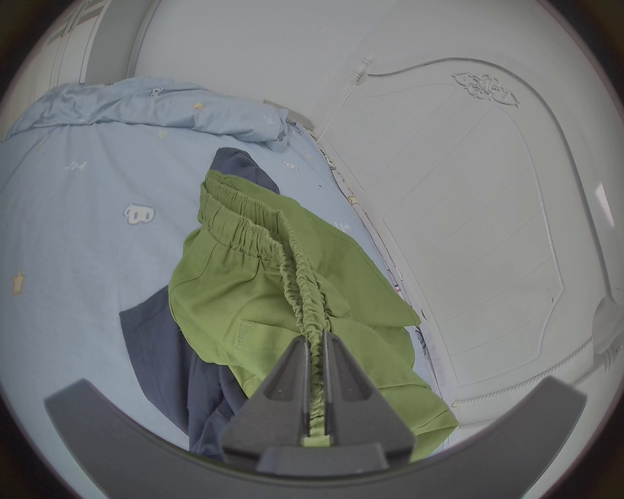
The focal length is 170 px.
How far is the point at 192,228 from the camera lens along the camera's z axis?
21.1 centimetres

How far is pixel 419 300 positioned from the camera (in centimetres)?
37.1

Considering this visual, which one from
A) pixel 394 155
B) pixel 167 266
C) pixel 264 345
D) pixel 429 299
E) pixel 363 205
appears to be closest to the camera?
pixel 264 345

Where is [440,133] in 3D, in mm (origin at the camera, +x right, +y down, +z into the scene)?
(347, -313, 323)

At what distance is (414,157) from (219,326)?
0.56 metres

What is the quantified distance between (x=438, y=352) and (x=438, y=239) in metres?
0.27

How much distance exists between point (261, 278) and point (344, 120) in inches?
34.20

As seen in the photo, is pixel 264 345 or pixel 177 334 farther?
pixel 177 334

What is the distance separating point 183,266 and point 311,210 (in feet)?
1.00

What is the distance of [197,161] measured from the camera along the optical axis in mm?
289

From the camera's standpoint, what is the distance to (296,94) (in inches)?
40.77

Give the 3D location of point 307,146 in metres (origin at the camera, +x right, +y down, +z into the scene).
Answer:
(-0.018, -0.454, 0.666)

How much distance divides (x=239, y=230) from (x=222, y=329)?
0.09 meters

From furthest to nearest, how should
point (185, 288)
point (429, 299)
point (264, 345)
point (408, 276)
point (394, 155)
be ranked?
point (394, 155), point (408, 276), point (429, 299), point (185, 288), point (264, 345)

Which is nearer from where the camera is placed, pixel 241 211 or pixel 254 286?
pixel 254 286

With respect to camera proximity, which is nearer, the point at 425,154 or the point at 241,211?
the point at 241,211

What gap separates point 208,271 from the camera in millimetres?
140

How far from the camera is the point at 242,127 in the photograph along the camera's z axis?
399 mm

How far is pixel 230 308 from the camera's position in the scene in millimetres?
120

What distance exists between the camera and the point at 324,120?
2.721 ft

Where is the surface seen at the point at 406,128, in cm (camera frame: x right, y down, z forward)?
(29.8, -38.3, 41.4)

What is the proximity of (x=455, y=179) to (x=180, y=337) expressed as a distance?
0.56m

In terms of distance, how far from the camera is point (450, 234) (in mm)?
318
